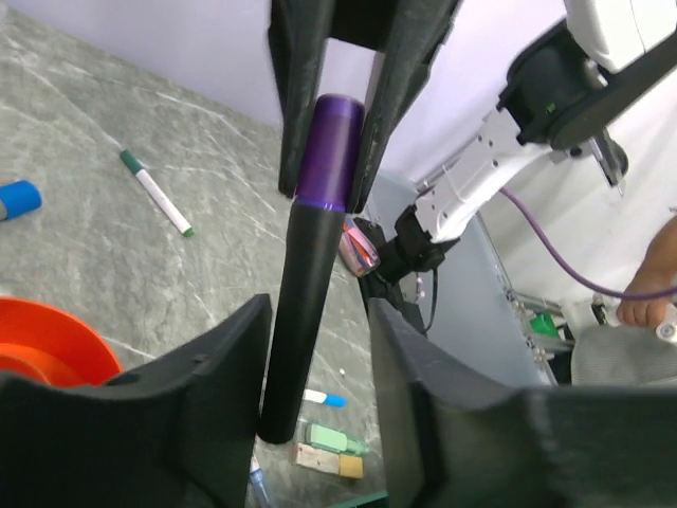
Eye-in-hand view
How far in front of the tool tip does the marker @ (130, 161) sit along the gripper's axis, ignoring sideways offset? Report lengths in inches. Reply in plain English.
The along-axis distance from the fingertips to the marker @ (130, 161) works out to 11.8 in.
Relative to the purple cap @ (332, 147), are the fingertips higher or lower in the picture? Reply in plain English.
The fingertips are lower in the picture.
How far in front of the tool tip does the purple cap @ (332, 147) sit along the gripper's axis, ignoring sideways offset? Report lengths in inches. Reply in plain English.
The along-axis distance from the fingertips to the purple cap @ (332, 147) works out to 0.6 in.
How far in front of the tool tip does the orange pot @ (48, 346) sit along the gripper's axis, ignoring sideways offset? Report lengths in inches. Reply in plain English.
The along-axis distance from the fingertips to the orange pot @ (48, 346) works out to 2.1 in.
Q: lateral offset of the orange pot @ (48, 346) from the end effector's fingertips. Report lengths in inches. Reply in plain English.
The lateral offset of the orange pot @ (48, 346) from the gripper fingertips is 8.0 in to the left.
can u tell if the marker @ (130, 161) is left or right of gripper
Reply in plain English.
Relative to the gripper, the marker @ (130, 161) is on the left.
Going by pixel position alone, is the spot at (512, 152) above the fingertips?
Yes.
